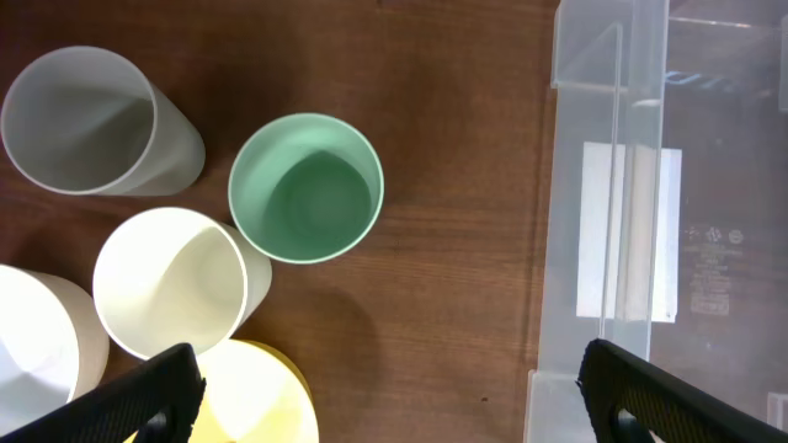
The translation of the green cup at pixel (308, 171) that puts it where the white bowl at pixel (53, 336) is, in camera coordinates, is 17.5 cm left, 11.4 cm down and 0.5 cm back.
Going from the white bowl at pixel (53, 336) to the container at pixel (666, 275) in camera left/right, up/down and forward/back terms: 43.1 cm right, 4.1 cm up and 1.3 cm forward.
